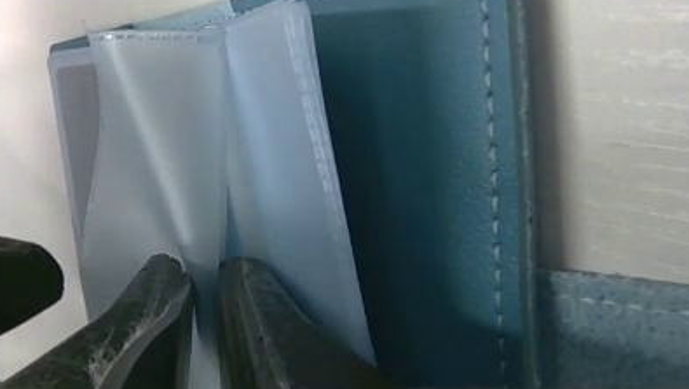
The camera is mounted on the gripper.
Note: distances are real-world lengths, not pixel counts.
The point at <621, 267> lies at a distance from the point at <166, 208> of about 8 centimeters.
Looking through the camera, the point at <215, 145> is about 13 centimeters away.
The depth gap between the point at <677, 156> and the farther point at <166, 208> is 6 centimeters.
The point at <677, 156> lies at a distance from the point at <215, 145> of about 8 centimeters.
